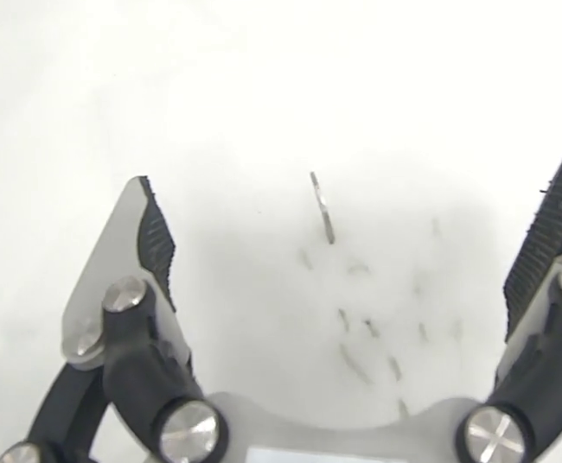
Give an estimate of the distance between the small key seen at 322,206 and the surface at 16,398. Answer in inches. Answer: Around 5.0 inches.
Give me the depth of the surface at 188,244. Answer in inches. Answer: Around 6.1 inches.
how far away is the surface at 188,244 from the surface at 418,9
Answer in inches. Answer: Around 5.2 inches.
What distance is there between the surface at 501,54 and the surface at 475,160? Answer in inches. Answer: Around 1.9 inches.
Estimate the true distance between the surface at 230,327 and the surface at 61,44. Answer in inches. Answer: Around 5.1 inches.
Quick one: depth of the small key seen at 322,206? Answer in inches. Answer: Around 6.0 inches.
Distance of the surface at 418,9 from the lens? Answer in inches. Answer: Around 6.0 inches.
